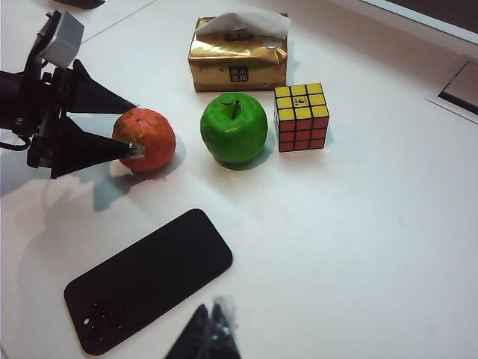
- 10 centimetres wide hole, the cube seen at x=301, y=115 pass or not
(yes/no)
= Yes.
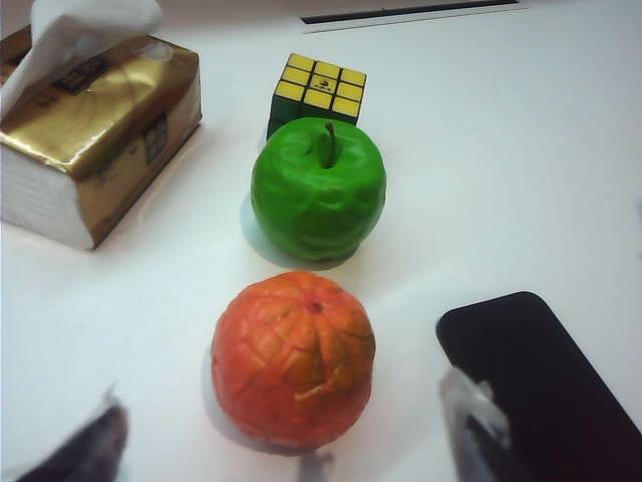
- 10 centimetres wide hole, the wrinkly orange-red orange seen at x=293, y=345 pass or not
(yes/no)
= Yes.
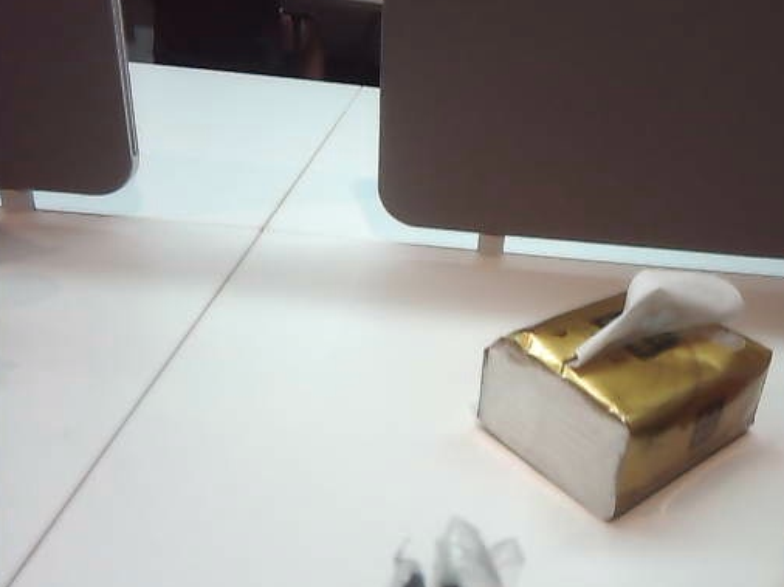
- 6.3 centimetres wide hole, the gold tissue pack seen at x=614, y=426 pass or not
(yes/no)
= No.
